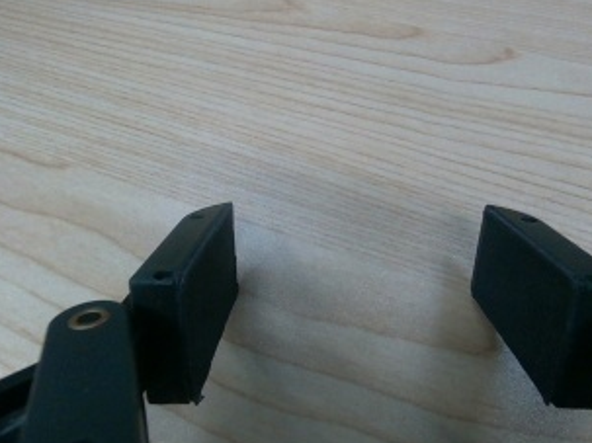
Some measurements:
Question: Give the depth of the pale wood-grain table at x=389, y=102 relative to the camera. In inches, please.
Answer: 5.5in.

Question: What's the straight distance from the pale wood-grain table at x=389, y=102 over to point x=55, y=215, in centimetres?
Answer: 10.9cm.

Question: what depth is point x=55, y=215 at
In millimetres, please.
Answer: 126mm.

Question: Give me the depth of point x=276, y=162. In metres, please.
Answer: 0.131m.

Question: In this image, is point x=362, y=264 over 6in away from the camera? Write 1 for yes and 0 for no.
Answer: 0

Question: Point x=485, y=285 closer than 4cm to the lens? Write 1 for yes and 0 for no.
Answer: 0

